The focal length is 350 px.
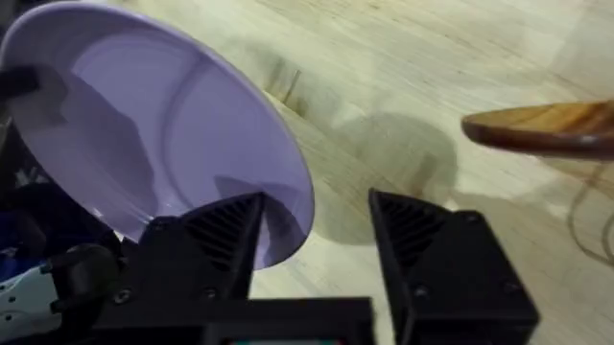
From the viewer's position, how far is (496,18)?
322mm

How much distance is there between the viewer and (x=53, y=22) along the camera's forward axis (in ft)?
0.49

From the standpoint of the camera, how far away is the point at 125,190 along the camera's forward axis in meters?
0.24

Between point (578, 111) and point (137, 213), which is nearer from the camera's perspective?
point (578, 111)

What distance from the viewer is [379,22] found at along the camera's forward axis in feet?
1.25

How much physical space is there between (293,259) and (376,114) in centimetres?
19.5

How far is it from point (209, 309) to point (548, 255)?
28.9 centimetres

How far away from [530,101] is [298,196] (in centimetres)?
24.4

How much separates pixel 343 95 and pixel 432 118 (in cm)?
10.3

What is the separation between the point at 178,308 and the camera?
4.59 inches

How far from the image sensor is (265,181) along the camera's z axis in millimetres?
189

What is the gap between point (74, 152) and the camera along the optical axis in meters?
0.22

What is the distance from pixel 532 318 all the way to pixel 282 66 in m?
0.40

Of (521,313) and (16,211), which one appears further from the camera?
(16,211)

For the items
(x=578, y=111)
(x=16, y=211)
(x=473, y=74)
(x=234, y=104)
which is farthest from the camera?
(x=16, y=211)

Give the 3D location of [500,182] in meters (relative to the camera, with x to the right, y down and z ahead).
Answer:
(0.168, 0.013, 0.311)

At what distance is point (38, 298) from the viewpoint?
15.11 inches

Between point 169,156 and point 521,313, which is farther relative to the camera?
point 169,156

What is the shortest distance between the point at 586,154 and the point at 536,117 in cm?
4.0

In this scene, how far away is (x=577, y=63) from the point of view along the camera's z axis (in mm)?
288

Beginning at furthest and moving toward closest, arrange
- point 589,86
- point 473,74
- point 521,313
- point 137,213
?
1. point 473,74
2. point 589,86
3. point 137,213
4. point 521,313

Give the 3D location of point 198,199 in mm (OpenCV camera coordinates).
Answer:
(-75, 22, 234)

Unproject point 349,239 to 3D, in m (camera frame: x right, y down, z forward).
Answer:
(0.042, 0.078, 0.383)
